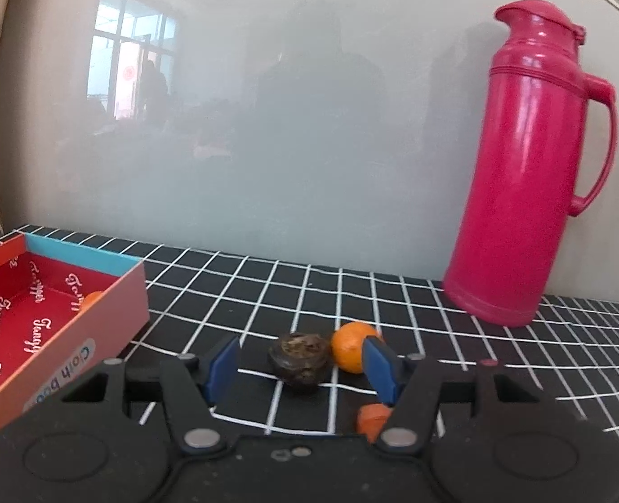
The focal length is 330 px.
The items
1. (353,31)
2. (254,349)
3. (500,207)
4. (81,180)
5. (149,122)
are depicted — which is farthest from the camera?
(81,180)

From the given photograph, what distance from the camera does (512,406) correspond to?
2.37 inches

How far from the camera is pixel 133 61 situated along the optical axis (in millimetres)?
362

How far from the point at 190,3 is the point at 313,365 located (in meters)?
0.451

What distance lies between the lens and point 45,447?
4.0cm

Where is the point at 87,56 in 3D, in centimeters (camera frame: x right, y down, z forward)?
(-33.0, -29.9, 35.7)

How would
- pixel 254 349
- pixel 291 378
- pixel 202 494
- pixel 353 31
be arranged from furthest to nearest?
pixel 353 31
pixel 254 349
pixel 291 378
pixel 202 494

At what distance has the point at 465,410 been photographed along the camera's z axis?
0.195 m

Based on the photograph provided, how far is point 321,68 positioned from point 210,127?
15.6cm

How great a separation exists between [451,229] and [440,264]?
0.167 feet

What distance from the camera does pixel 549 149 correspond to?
0.264 meters

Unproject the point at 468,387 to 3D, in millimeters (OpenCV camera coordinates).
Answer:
(44, 37, 79)

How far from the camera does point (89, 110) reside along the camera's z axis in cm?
38.8

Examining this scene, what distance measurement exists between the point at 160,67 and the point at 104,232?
0.263m

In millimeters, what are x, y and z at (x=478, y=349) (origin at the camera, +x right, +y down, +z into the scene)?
(164, 92, 283)

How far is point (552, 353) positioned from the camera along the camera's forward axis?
279mm

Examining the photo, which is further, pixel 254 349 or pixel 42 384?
pixel 254 349

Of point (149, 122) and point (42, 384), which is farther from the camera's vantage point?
point (149, 122)

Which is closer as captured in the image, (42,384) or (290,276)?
(42,384)

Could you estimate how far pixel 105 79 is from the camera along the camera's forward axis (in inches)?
14.60

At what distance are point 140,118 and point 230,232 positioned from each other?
20.7 cm

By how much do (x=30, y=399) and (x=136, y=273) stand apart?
0.131 meters

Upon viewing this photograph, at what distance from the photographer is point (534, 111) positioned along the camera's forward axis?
260 millimetres
